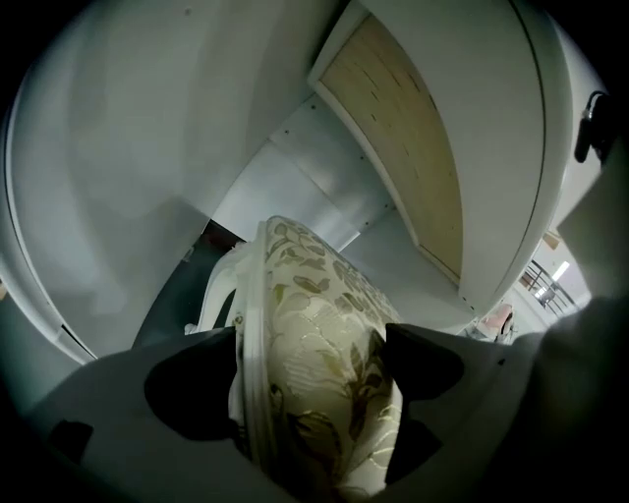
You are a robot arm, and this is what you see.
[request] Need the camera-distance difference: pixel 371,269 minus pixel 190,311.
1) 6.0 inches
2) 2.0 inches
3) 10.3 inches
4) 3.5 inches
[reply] 3) 10.3 inches
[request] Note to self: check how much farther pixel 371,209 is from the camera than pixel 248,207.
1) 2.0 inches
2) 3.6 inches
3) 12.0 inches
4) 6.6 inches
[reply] 2) 3.6 inches
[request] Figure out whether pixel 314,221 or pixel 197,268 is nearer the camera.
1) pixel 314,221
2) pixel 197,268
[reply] 2) pixel 197,268
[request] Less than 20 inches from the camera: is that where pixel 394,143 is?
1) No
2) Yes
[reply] 2) Yes
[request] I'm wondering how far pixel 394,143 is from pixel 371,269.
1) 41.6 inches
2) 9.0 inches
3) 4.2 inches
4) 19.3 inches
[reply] 4) 19.3 inches
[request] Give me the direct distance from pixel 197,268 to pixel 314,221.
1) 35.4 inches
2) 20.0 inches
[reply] 2) 20.0 inches
